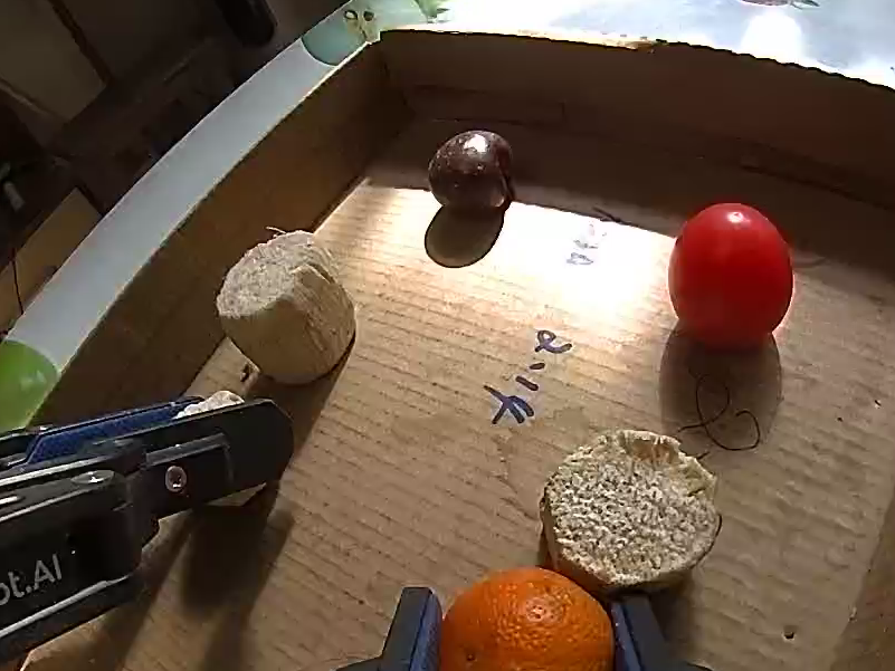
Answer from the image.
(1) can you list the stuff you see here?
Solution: there's an orange fruit, a shiny red round thing, a shiny dark brown round thing, a few beige chunky pieces, a cardboard box and some black and blue gripper parts.
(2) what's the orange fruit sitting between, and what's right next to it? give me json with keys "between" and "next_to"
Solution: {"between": "the gripper's two jaws", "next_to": "a round beige piece with a rough, speckled face"}
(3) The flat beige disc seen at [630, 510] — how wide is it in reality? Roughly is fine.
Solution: Maybe 31 mm.
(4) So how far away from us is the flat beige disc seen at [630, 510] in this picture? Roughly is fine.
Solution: Roughly 117 mm from the viewpoint.
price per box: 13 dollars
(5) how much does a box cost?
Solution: a box costs 13 dollars.
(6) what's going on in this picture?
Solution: a gripper is at an orange fruit in a shallow cardboard box with a few other small round and chunky objects, while another black robot arm reaches in from the left.
